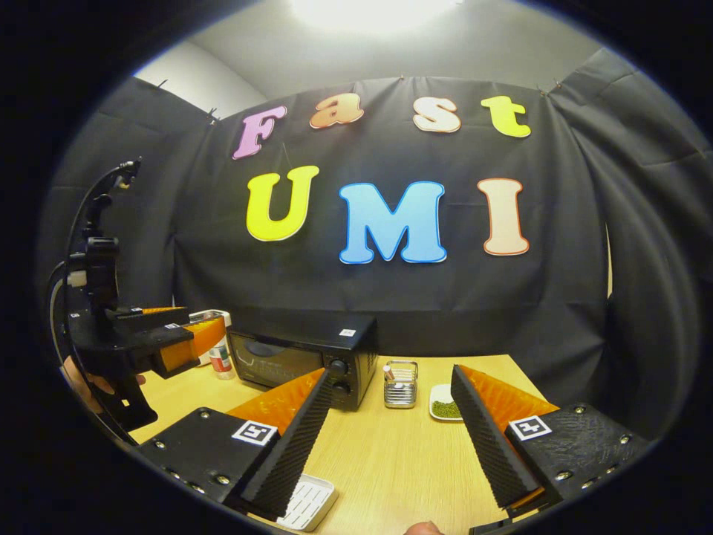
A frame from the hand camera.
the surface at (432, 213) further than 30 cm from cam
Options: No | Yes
Yes

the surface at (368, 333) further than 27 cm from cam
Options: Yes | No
Yes

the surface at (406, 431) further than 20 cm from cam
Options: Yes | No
Yes

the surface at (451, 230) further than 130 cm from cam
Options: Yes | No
No

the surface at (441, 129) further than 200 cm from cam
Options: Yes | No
No

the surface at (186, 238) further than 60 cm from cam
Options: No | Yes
Yes

